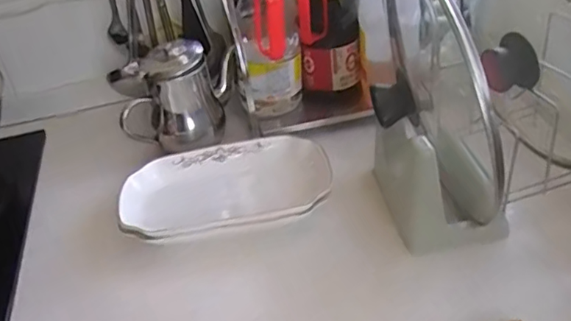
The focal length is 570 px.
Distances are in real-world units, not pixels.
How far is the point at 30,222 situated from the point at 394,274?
501 mm

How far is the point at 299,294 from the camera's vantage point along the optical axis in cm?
65.2

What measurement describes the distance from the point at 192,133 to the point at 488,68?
437mm

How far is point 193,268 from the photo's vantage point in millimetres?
697

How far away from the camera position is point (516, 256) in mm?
665

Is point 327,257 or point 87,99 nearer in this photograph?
point 327,257

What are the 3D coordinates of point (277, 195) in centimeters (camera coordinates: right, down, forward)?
(-1.2, 4.9, 80.0)

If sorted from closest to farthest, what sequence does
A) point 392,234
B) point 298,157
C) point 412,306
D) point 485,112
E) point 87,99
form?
point 485,112 → point 412,306 → point 392,234 → point 298,157 → point 87,99

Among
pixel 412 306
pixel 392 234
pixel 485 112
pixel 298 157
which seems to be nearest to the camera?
pixel 485 112

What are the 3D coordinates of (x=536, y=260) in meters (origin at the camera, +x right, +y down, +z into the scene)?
(0.290, 0.115, 0.659)

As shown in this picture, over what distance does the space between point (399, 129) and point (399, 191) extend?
77 millimetres

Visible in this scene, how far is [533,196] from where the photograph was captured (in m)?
0.703

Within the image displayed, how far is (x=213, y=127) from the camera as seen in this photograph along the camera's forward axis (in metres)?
0.876

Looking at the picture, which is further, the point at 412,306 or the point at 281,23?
the point at 281,23

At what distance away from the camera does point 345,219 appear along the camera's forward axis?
0.717 meters

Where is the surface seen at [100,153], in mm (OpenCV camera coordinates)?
(-287, -11, 889)

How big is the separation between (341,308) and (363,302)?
0.98 inches

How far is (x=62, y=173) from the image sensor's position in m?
0.877

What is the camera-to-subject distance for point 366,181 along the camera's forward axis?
76.4 centimetres

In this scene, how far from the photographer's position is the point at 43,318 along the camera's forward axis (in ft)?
2.198

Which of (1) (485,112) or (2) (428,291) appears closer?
(1) (485,112)

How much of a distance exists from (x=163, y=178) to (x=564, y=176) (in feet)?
1.736

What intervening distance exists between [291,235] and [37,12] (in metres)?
0.590
